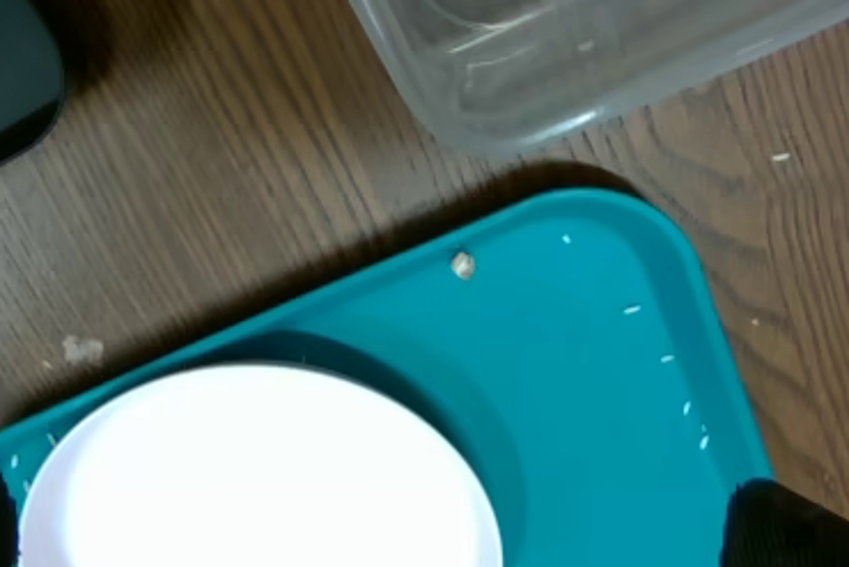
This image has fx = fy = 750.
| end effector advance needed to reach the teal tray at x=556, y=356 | 16.6 cm |
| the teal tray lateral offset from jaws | right by 7.0 cm |
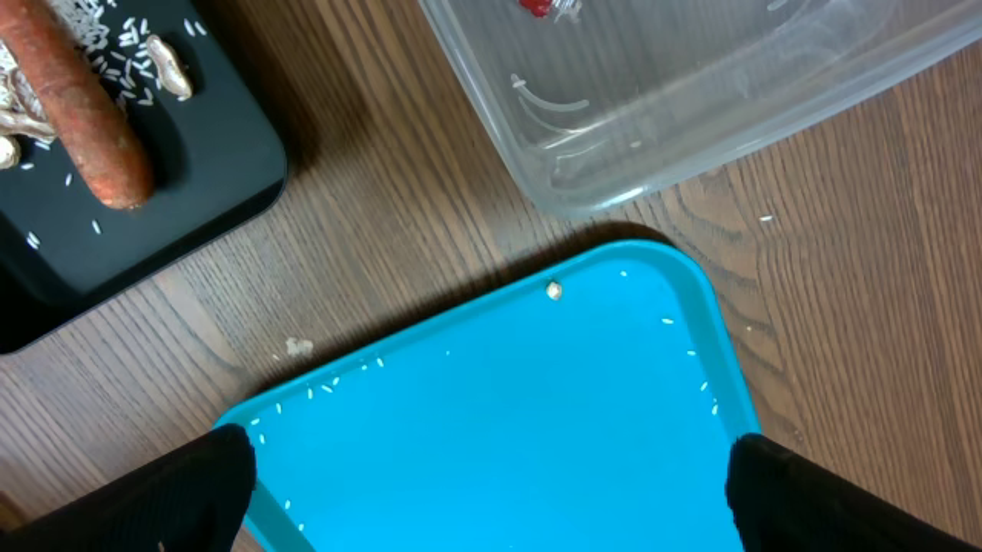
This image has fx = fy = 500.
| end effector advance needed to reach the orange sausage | 15.0 cm |
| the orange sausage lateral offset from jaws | left by 17.6 cm |
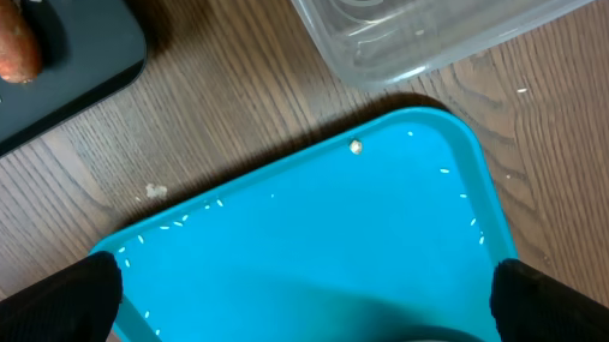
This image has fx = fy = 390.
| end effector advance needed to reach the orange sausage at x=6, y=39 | 14.8 cm |
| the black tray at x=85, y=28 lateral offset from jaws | left by 13.7 cm |
